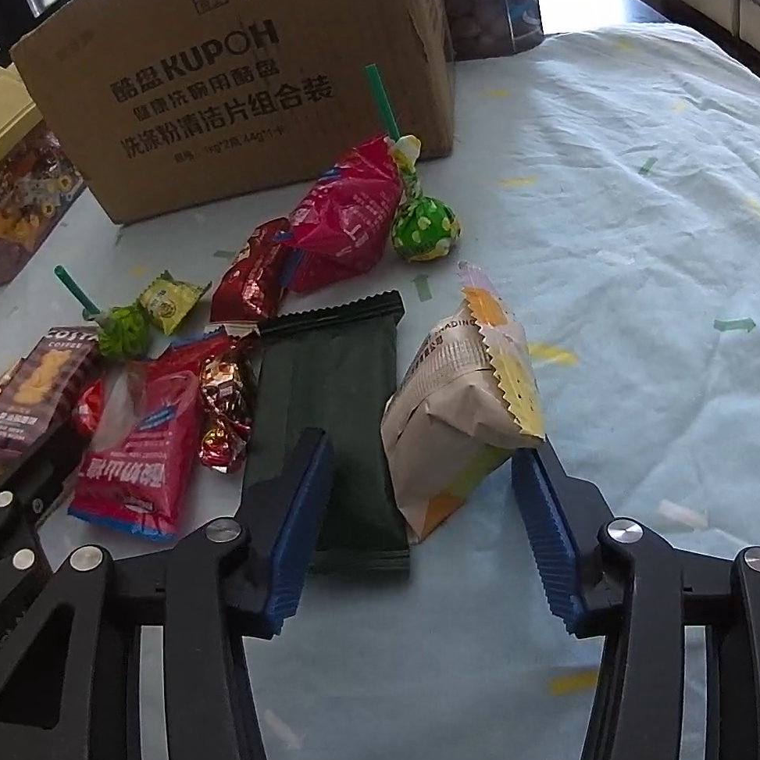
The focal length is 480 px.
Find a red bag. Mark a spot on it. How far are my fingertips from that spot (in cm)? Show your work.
Where the fingertips would meet: at (426, 441), depth ≈ 12.9 cm
Red bag: at (339, 224), depth ≈ 16.5 cm
Ahead = object depth − fingertip depth = 16.5 − 12.9 = 3.6 cm
Right of the fingertips ≈ -3.0 cm
Down from the fingertips ≈ -6.6 cm
Distance = √(ahead² + right² + down²) = √(3.6² + (-3.0)² + (-6.6)²) = 8.1 cm
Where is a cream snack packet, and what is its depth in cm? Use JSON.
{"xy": [452, 425], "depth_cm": 9.8}
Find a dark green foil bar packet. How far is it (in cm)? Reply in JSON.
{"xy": [330, 365], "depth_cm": 14.9}
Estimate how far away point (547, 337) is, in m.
0.15
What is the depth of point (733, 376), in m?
0.12
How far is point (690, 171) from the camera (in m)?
0.19
